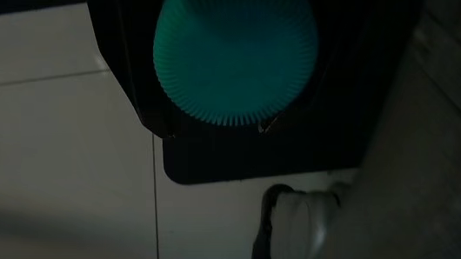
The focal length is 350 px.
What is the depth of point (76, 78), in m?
0.737
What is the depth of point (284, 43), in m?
0.068
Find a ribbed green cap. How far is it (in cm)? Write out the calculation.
Position in the image: (236, 39)
Edges: (154, 44), (318, 44)
Size in pixels = 318 − 154 = 164 px
Real size ≈ 3.3 cm
Depth = focal length × real size ÷ size in pixels = 350 × 3.3 ÷ 164 = 7.0 cm
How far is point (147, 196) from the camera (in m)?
0.634
